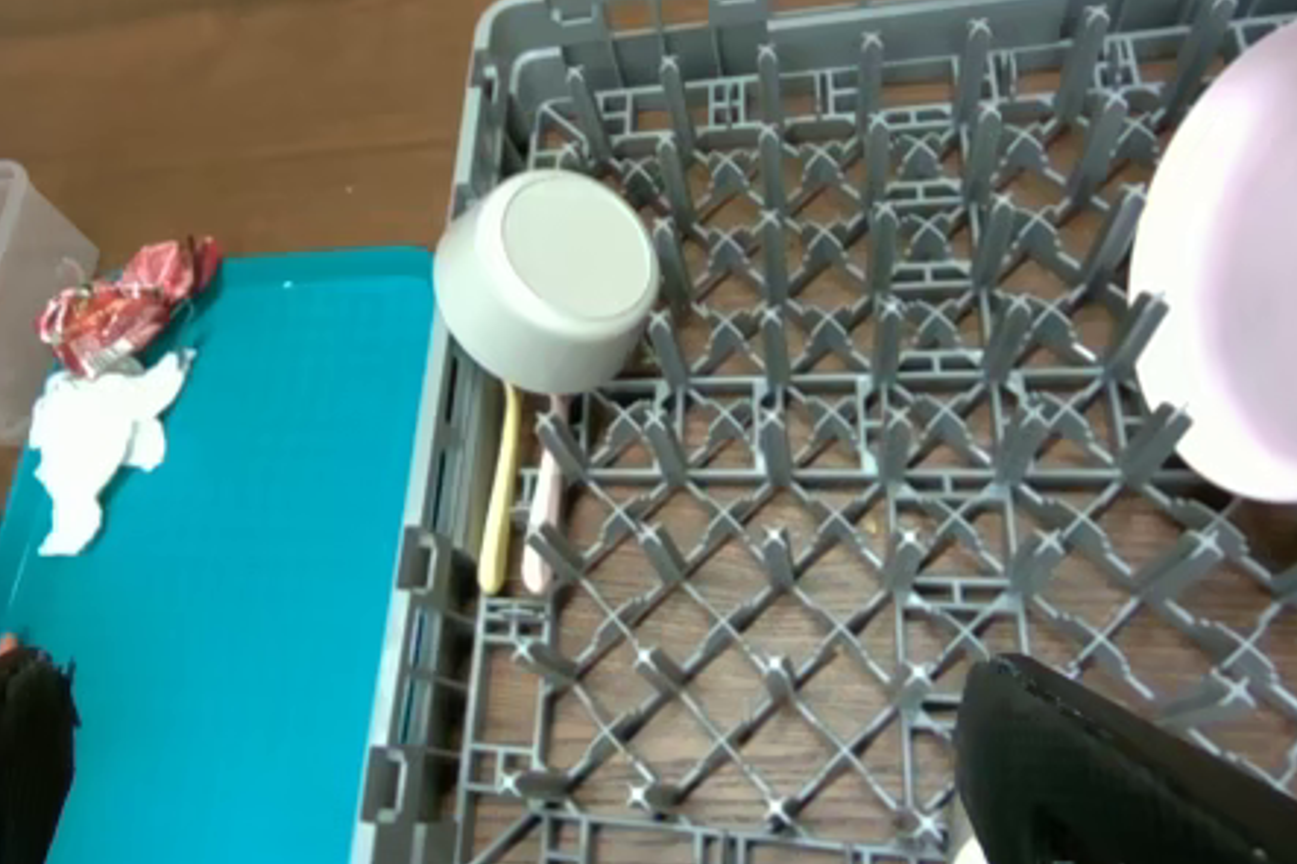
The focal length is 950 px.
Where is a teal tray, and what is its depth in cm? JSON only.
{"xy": [212, 616], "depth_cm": 55.4}
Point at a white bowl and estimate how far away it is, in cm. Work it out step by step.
Location: (543, 253)
Edge pixels: (474, 205), (628, 358)
Apparent span = √((628 - 474)² + (358 - 205)²) = 217 px
Physical span ≈ 10.6 cm
Depth = focal length × physical span / apparent span = 950 × 10.6 / 217 = 46.4 cm
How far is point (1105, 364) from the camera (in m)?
0.448
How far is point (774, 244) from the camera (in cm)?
47.4
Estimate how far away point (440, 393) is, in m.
0.463
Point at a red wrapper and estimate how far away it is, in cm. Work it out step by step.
Location: (106, 314)
Edge pixels: (54, 347), (219, 259)
Apparent span = √((219 - 54)² + (347 - 259)²) = 187 px
Physical span ≈ 12.0 cm
Depth = focal length × physical span / apparent span = 950 × 12.0 / 187 = 61.0 cm
